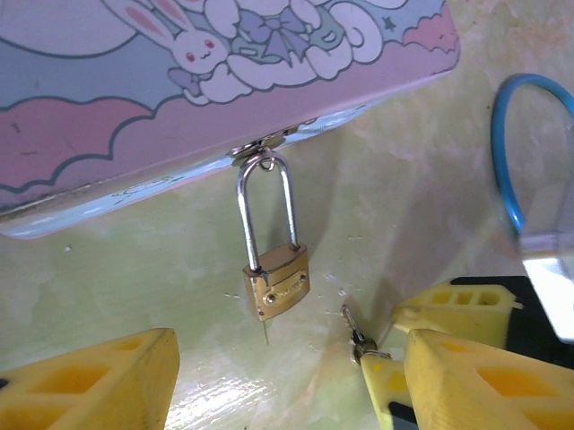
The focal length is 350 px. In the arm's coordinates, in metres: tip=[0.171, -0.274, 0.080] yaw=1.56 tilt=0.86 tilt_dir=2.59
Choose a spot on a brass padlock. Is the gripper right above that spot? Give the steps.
Brass padlock: at (276, 282)
Going straight down, the gripper lands at: (211, 308)
Gap right in the image ≈ 0.021 m
Gap up in the image ≈ 0.011 m
Image right, in the arm's axes = (cos(yaw), sin(yaw)) = (cos(1.56), sin(1.56)) = (0.011, 1.000)
Image up, in the arm's axes = (-sin(yaw), cos(yaw)) = (-1.000, 0.011)
Move = gap right × image right + gap up × image up = 0.021 × (0.011, 1.000) + 0.011 × (-1.000, 0.011) = (-0.011, 0.021) m
Goal = tip + move = (0.171, -0.274) + (-0.011, 0.021) = (0.160, -0.253) m
Length of the move = √((-0.011)² + 0.021²) = 0.024 m
Lined up (within 0.02 m)? 0.024 ≥ 0.02, so no
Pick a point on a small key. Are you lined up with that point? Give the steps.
Small key: at (353, 328)
Going straight down, the gripper lands at: (211, 308)
Gap right in the image ≈ 0.078 m
Gap up in the image ≈ -0.012 m
Image right, in the arm's axes = (cos(yaw), sin(yaw)) = (cos(1.56), sin(1.56)) = (0.011, 1.000)
Image up, in the arm's axes = (-sin(yaw), cos(yaw)) = (-1.000, 0.011)
Move = gap right × image right + gap up × image up = 0.078 × (0.011, 1.000) + (-0.012) × (-1.000, 0.011) = (0.013, 0.078) m
Goal = tip + move = (0.171, -0.274) + (0.013, 0.078) = (0.184, -0.196) m
Length of the move = √(0.013² + 0.078²) = 0.079 m
Lined up (within 0.02 m)? 0.079 ≥ 0.02, so no
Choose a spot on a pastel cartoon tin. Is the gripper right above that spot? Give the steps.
Pastel cartoon tin: at (179, 116)
Going straight down, the gripper lands at: (211, 308)
Gap right in the image ≈ -0.035 m
Gap up in the image ≈ 0.048 m
Image right, in the arm's axes = (cos(yaw), sin(yaw)) = (cos(1.56), sin(1.56)) = (0.011, 1.000)
Image up, in the arm's axes = (-sin(yaw), cos(yaw)) = (-1.000, 0.011)
Move = gap right × image right + gap up × image up = -0.035 × (0.011, 1.000) + 0.048 × (-1.000, 0.011) = (-0.048, -0.034) m
Goal = tip + move = (0.171, -0.274) + (-0.048, -0.034) = (0.123, -0.308) m
Length of the move = √((-0.048)² + (-0.034)²) = 0.059 m
Lined up (within 0.02 m)? 0.059 ≥ 0.02, so no
